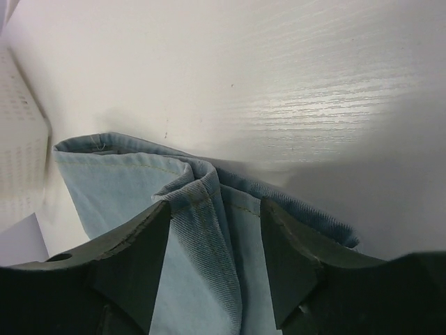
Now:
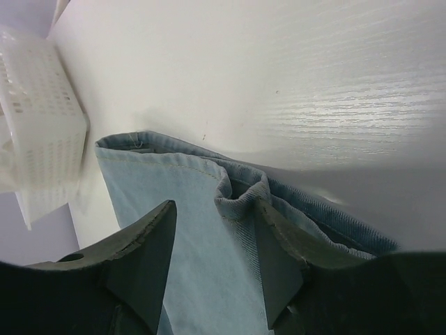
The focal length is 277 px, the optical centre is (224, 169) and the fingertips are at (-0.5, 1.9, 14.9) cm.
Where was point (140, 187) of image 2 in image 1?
[103, 190]
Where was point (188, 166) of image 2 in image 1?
[151, 165]
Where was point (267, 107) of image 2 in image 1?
[224, 102]
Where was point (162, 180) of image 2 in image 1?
[126, 181]
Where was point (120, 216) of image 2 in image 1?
[85, 221]
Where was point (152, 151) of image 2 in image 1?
[114, 153]
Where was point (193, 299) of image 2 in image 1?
[166, 301]
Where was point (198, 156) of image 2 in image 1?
[161, 155]
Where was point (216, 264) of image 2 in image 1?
[186, 264]
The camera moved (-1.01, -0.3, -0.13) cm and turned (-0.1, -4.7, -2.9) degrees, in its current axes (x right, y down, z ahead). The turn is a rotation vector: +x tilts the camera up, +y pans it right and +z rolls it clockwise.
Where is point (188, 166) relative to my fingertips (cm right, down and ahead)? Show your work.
Match in image 1: (151, 165)
Lens distortion: small
With the camera's turn undone = (151, 165) rotated by (0.1, 4.7, 2.9) degrees = (175, 162)
Shift in x = 175 - 188 = -13 px
Pixels from centre = 175 - 224 = -49 px
Depth = (focal length × move right - pixels from centre × move ahead) / shift = (277 × (-1.01) - (-49) × (-0.13)) / (-13) = (-279.77 - 6.37) / (-13) = -286.14 / (-13) = 22.0 cm
Right of the camera = (x - centre x) × depth / focal length = (188 - 224) × 22.0 / 277 = -2.9 cm
Down from the camera = (y - centre y) × depth / focal length = (166 - 169) × 22.0 / 277 = -0.2 cm
From the fingertips = (right, down, depth) - fingertips = (-2.9, -0.2, 22.0) - (-0.5, 1.9, 14.9) = (-2.4, -2.1, 7.1) cm
Between the fingers? no
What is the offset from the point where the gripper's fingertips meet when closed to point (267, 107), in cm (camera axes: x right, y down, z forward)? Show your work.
Match in image 1: (224, 102)
Lens distortion: small
With the camera's turn undone = (224, 102) rotated by (0.1, 4.7, 2.9) degrees = (250, 102)
Shift in x = 250 - 267 = -17 px
Pixels from centre = 250 - 224 = 26 px
Depth = (focal length × move right - pixels from centre × move ahead) / shift = (277 × (-1.01) - 26 × (-0.13)) / (-17) = (-279.77 - (-3.38)) / (-17) = -276.39 / (-17) = 16.3 cm
Right of the camera = (x - centre x) × depth / focal length = (267 - 224) × 16.3 / 277 = 2.5 cm
Down from the camera = (y - centre y) × depth / focal length = (107 - 169) × 16.3 / 277 = -3.6 cm
From the fingertips = (right, down, depth) - fingertips = (2.5, -3.6, 16.3) - (-0.5, 1.9, 14.9) = (3.0, -5.5, 1.4) cm
Between the fingers? no
